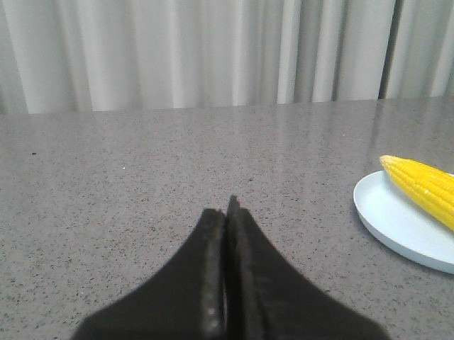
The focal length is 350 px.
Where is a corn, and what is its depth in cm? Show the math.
Position in the image: (424, 183)
Edges: (412, 199), (435, 169)
Apparent size = √((435 - 412)² + (199 - 169)²) = 38 px
Real size ≈ 4.5 cm
Distance = focal length · real size / apparent size = 350 · 4.5 / 38 = 41.4 cm
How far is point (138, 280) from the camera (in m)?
0.320
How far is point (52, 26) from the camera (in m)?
0.698
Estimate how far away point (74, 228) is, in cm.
39.1
